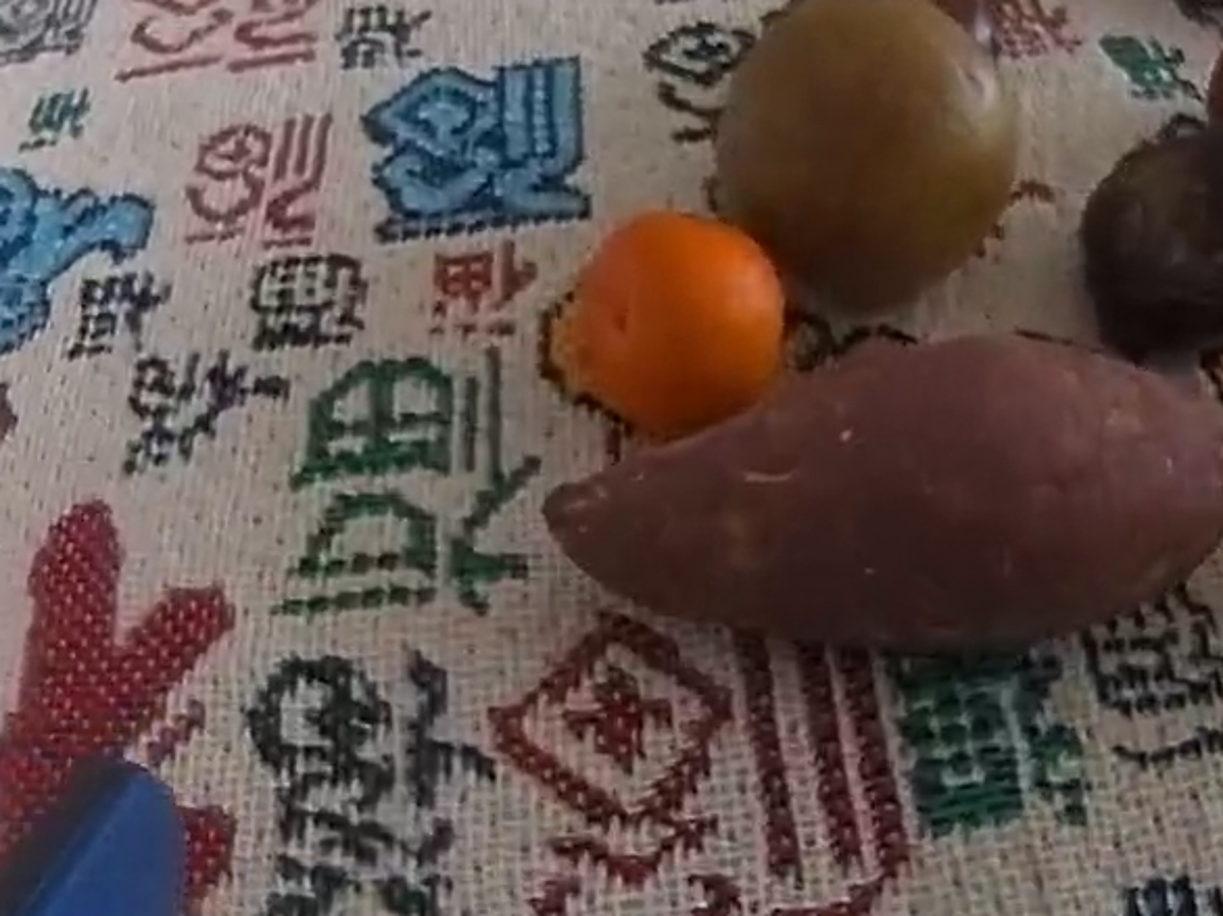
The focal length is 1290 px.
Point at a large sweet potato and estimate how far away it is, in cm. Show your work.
Pixel: (904, 493)
Opposite edges: (897, 343), (917, 653)
Apparent span = √((917 − 897)² + (653 − 343)²) = 311 px
Real span ≈ 3.9 cm
Depth = focal length × real span / apparent span = 1290 × 3.9 / 311 = 16.2 cm
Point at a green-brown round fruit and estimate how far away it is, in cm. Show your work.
Pixel: (865, 132)
Opposite edges: (774, 16), (966, 263)
Apparent span = √((966 − 774)² + (263 − 16)²) = 313 px
Real span ≈ 4.9 cm
Depth = focal length × real span / apparent span = 1290 × 4.9 / 313 = 20.2 cm
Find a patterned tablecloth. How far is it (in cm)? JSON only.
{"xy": [514, 30], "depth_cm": 27.0}
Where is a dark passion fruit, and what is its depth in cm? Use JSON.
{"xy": [1198, 234], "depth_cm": 19.0}
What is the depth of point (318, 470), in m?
0.200
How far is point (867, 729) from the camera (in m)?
0.170
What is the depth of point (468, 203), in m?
0.236
